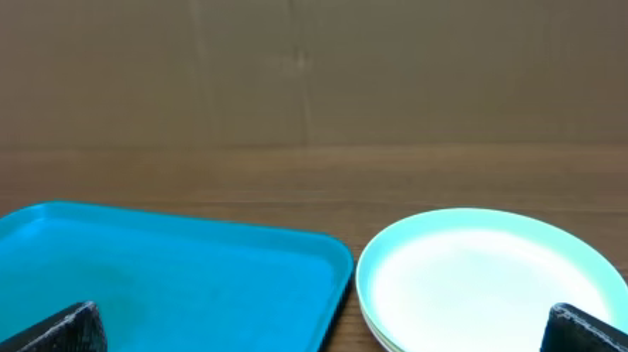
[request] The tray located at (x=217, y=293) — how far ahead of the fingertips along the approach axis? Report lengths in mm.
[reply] About 230 mm, forward only.
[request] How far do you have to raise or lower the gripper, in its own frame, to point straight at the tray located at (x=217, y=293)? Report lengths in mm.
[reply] Move 190 mm down.
